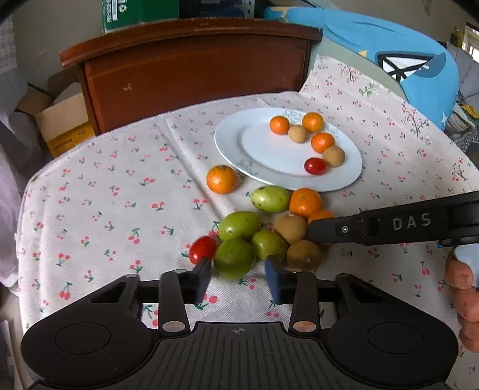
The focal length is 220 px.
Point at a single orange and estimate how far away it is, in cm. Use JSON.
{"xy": [221, 179], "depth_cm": 22.0}
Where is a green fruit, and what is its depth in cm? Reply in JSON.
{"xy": [234, 258], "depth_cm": 15.6}
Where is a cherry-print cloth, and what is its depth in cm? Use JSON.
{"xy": [105, 195], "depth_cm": 22.5}
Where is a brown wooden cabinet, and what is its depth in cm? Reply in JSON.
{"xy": [192, 69], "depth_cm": 31.8}
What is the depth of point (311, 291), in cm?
8.1
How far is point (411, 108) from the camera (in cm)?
26.7
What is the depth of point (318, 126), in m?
0.306
